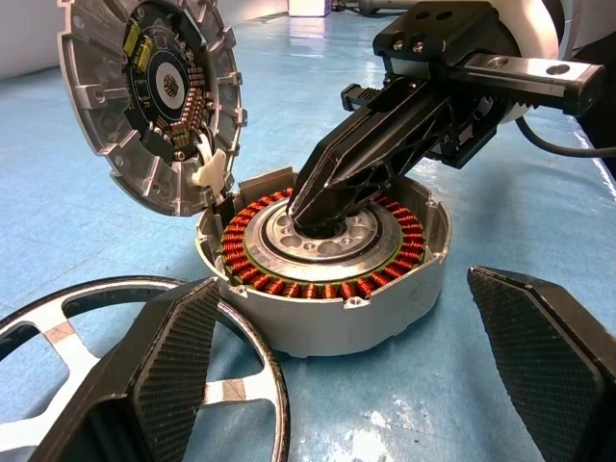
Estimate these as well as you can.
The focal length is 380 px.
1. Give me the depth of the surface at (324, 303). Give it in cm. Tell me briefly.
The depth is 10.6 centimeters.
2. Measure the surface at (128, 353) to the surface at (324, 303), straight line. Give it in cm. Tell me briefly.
My estimate is 5.4 centimeters.
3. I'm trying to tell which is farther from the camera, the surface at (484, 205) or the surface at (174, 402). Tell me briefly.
The surface at (484, 205) sits farther back.
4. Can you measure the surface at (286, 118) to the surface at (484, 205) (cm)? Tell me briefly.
Best guess: 19.2 centimeters.
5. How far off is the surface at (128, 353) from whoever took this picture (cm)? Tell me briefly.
The depth is 6.6 centimeters.
